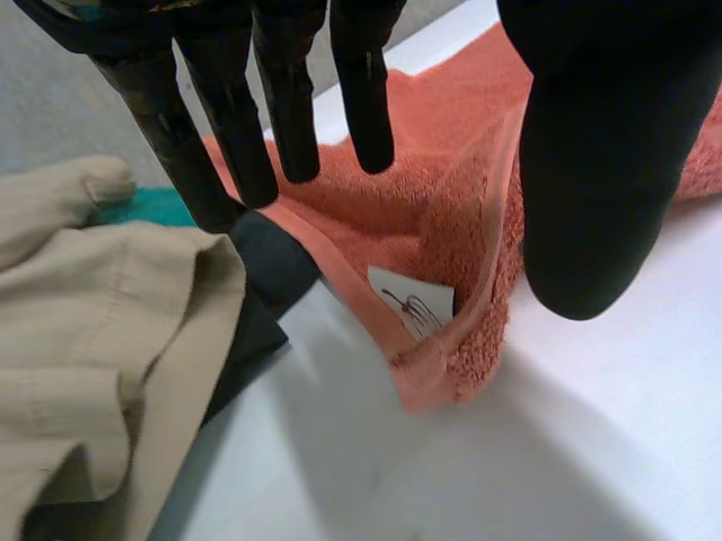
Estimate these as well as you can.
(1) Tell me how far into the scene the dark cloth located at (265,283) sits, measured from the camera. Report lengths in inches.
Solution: 9.9 in.
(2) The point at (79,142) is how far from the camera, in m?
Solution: 0.559 m.
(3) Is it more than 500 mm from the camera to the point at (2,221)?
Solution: No.
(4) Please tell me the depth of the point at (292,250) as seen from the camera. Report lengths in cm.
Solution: 26.8 cm.
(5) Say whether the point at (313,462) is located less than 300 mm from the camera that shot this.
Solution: Yes.
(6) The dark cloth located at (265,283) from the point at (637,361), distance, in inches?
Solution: 7.2 in.
